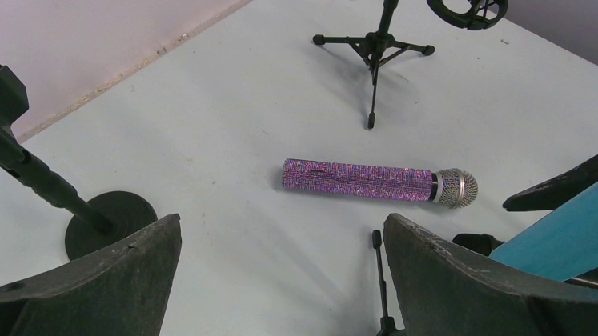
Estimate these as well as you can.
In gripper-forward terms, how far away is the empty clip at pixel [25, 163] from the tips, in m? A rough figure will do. 0.10 meters
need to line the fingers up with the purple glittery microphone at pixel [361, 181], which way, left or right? right
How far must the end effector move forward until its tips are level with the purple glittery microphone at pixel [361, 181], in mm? 188 millimeters
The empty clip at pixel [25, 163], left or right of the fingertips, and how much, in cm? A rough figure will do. left by 21 centimeters
